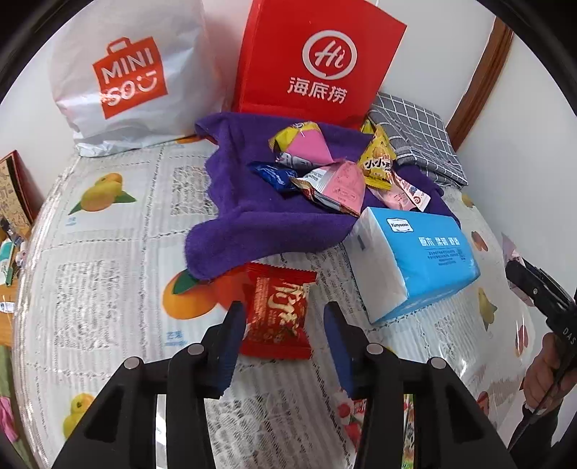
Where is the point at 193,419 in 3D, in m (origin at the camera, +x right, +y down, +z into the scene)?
(-0.024, 0.045, 0.043)

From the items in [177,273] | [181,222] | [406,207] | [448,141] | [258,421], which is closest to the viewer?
[258,421]

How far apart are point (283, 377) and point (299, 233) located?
0.379ft

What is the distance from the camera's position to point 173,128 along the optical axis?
24.3 cm

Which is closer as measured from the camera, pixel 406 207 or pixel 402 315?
pixel 402 315

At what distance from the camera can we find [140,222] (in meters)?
0.179

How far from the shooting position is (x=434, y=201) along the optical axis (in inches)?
11.74

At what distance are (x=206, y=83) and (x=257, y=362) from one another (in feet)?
1.041

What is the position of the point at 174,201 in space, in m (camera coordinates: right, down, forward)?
(-0.112, -0.050, 0.202)

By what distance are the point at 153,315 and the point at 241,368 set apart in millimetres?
76

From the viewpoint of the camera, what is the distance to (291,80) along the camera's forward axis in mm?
252

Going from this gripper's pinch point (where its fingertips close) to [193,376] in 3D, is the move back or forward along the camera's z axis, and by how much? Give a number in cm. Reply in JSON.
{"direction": "back", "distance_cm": 7.0}

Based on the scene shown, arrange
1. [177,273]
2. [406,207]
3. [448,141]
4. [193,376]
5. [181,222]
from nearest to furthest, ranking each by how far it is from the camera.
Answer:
[193,376] → [177,273] → [181,222] → [406,207] → [448,141]

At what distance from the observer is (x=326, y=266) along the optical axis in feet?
0.670

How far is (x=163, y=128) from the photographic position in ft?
0.769

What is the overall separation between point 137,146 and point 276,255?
25.6cm

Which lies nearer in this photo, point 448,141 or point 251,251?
point 251,251

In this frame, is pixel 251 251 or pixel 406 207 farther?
pixel 406 207

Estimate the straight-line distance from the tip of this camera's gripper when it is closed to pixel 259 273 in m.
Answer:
0.049

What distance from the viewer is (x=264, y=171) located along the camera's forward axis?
0.738ft

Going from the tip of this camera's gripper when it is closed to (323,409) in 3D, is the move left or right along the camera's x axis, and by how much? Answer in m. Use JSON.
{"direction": "right", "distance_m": 0.029}

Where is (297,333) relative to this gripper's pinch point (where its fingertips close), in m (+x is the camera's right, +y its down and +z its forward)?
(0.009, 0.023, 0.014)

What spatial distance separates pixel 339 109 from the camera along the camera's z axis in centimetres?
30.6

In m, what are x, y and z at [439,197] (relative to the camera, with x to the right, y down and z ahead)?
(0.254, -0.087, 0.293)

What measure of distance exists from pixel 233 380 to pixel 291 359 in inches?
1.80

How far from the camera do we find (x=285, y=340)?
5.67 inches

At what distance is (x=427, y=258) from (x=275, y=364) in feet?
0.488
